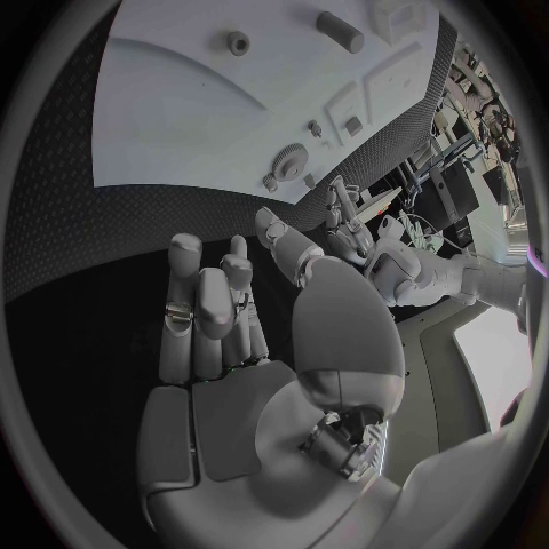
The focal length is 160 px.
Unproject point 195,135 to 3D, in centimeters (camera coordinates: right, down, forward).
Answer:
(-7.1, -10.5, 11.3)

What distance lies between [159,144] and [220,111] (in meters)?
0.060

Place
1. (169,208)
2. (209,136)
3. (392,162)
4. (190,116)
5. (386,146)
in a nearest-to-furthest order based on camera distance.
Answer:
(190,116)
(209,136)
(169,208)
(386,146)
(392,162)

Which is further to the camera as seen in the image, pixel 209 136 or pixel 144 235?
pixel 144 235

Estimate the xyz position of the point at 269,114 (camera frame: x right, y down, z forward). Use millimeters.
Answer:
(-1, -136, 132)

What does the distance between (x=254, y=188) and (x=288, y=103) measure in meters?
0.128

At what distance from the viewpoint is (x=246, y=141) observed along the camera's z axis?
151 mm

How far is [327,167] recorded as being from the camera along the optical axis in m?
0.290

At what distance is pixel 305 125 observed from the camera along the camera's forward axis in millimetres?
164

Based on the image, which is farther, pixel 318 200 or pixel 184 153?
pixel 318 200

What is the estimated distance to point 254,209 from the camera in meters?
0.309

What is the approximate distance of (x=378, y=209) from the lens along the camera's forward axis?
1318mm

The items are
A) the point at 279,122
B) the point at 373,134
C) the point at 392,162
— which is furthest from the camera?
the point at 392,162

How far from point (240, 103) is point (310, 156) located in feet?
0.525

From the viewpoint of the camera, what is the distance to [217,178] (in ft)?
0.594

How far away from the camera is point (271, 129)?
5.96 inches

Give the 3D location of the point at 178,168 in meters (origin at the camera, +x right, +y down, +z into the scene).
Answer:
(-0.098, -0.090, 0.134)

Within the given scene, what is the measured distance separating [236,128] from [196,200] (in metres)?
0.102

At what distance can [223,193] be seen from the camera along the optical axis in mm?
217

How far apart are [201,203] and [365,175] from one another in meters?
0.520

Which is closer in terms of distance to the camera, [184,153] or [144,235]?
[184,153]

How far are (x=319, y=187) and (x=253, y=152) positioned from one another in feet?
0.828

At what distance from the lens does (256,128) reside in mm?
142
